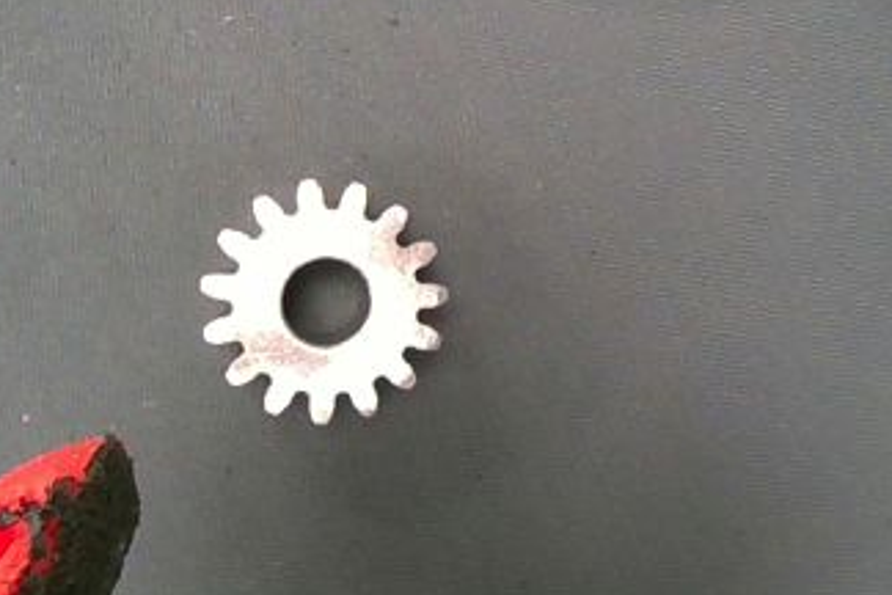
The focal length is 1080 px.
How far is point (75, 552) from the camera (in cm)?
8.7
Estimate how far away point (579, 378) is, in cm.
21.6
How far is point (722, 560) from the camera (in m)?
0.223
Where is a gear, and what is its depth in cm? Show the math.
Pixel: (317, 232)
Edges: (202, 281), (416, 317)
Apparent size = sqrt((416 - 202)**2 + (317 - 281)**2) = 217 px
True size ~ 3.6 cm
Distance = focal length * true size / apparent size = 1080 * 3.6 / 217 = 17.9 cm
